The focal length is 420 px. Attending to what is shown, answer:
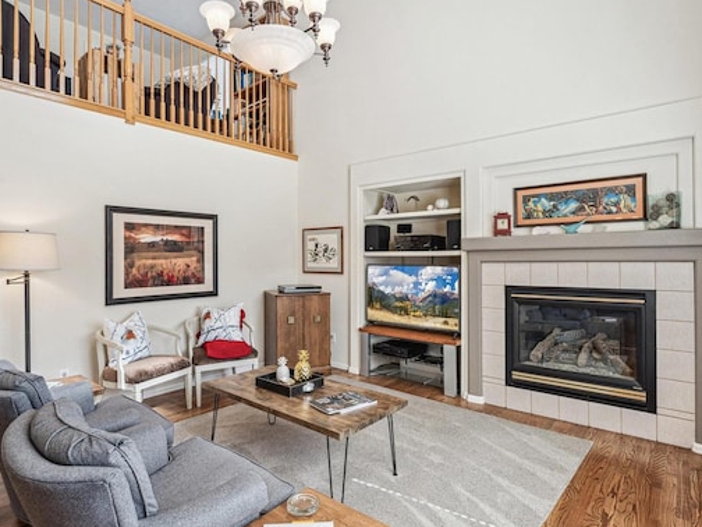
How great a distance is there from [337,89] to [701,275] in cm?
378

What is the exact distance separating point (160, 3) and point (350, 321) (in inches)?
184

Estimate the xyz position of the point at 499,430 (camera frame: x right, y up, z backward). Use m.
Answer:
(1.10, -1.24, -3.21)

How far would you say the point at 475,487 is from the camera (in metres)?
2.43

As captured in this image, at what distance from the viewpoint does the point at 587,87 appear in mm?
3354

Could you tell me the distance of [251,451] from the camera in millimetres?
2828

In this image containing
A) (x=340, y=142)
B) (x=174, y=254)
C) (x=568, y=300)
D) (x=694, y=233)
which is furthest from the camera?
(x=340, y=142)

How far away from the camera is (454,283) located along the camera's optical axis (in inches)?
159

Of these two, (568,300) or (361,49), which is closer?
(568,300)

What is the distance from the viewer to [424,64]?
13.7 ft

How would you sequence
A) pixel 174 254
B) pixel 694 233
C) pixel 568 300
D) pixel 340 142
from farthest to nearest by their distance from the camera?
pixel 340 142 → pixel 174 254 → pixel 568 300 → pixel 694 233

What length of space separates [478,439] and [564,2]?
3441mm

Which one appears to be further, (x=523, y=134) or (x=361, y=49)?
(x=361, y=49)

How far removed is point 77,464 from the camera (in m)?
1.15

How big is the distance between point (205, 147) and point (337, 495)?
11.5 ft

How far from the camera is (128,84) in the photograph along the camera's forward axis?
12.0 ft

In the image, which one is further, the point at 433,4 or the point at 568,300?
the point at 433,4

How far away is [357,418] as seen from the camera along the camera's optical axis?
228cm

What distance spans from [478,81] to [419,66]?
66cm

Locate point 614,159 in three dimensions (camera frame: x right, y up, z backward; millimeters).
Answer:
(1978, 781, -3253)

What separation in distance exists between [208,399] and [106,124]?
262 centimetres

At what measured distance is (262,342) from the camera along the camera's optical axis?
487 centimetres

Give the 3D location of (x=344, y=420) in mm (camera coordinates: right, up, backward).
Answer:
(-37, -837, -2263)
